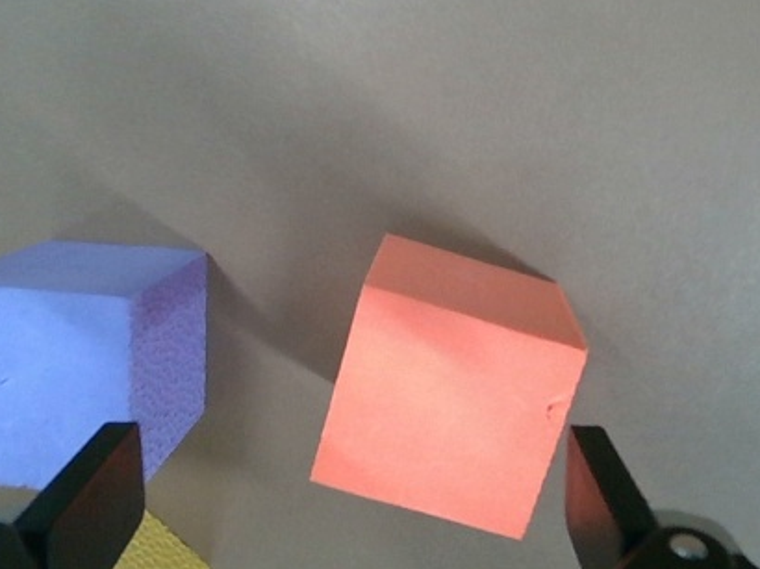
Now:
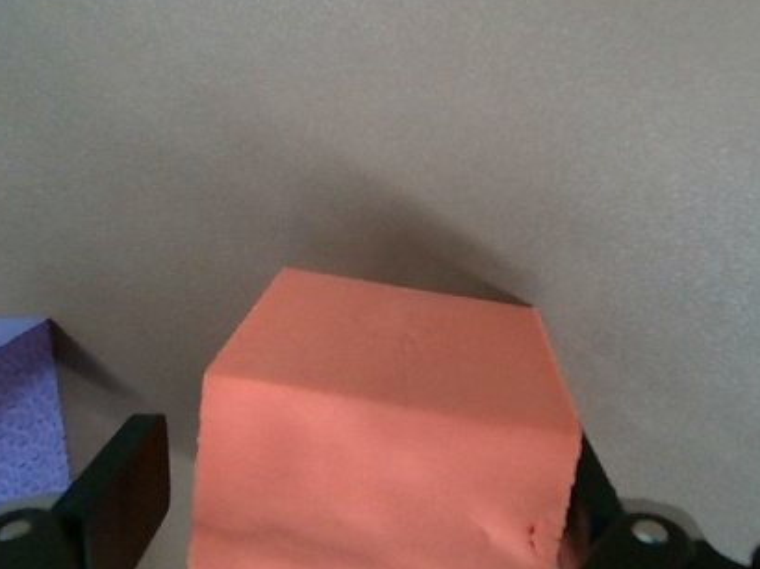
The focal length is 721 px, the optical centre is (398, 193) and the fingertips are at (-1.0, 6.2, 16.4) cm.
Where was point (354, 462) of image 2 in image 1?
[446, 349]
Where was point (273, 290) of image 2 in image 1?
[385, 244]
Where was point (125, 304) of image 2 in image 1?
[261, 248]
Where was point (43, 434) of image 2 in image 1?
[197, 332]
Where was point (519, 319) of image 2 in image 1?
[546, 287]
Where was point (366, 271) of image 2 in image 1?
[442, 243]
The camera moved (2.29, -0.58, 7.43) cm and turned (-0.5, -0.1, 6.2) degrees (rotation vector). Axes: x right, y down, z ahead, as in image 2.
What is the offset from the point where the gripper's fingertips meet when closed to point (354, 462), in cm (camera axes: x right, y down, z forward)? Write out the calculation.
Same point in image 1: (446, 349)
Lens distortion: small
Corrected for the turn = (446, 349) rotated by (0.5, 0.1, -6.2) degrees = (463, 336)
Disparity in y = 336 - 462 = -126 px
Pixels from centre = 336 - 193 = 143 px
Depth = (focal length × move down - pixels from centre × move ahead) / disparity = (721 × (-0.58) - 143 × 7.43) / (-126) = (-418.18 - 1062.49) / (-126) = -1480.67 / (-126) = 11.8 cm
Right of the camera = (x - centre x) × depth / focal length = (354 - 398) × 11.8 / 721 = -0.7 cm
Down from the camera = (y - centre y) × depth / focal length = (462 - 193) × 11.8 / 721 = 4.4 cm
Offset = (right, down, depth) - fingertips = (-0.7, 4.4, 11.8) - (-1.0, 6.2, 16.4) = (0.3, -1.8, -4.6) cm
Between the fingers? no
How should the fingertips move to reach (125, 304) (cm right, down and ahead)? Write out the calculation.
Same point in image 1: (261, 248)
Lens distortion: small
Corrected for the turn = (261, 248) rotated by (0.5, 0.1, -6.2) degrees = (269, 256)
Disparity in x = 269 - 125 = 144 px
Pixels from centre = 269 - 398 = -129 px
Depth = (focal length × move right - pixels from centre × move ahead) / disparity = (721 × 2.29 - (-129) × 7.43) / 144 = (1651.09 - (-958.47)) / 144 = 2609.56 / 144 = 18.1 cm
Right of the camera = (x - centre x) × depth / focal length = (125 - 398) × 18.1 / 721 = -6.9 cm
Down from the camera = (y - centre y) × depth / focal length = (304 - 193) × 18.1 / 721 = 2.8 cm
Offset = (right, down, depth) - fingertips = (-6.9, 2.8, 18.1) - (-1.0, 6.2, 16.4) = (-5.9, -3.4, 1.7) cm
Between the fingers? no
